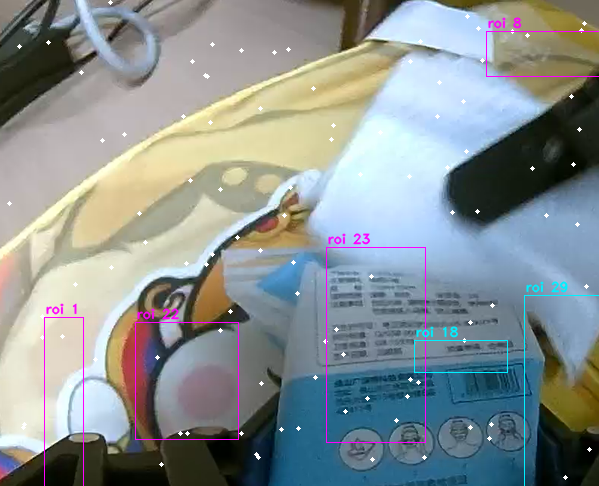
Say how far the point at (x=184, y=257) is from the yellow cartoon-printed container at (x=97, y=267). 3.7 centimeters.
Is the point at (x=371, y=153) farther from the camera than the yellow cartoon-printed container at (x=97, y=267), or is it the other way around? The yellow cartoon-printed container at (x=97, y=267).
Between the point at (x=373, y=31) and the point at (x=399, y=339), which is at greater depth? The point at (x=373, y=31).
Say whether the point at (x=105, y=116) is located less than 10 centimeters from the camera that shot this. No.
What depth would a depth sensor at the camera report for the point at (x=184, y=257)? 22.0 centimeters.
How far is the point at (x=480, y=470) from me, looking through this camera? 10.8 centimeters.
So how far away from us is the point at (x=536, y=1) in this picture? 31.0 centimeters.
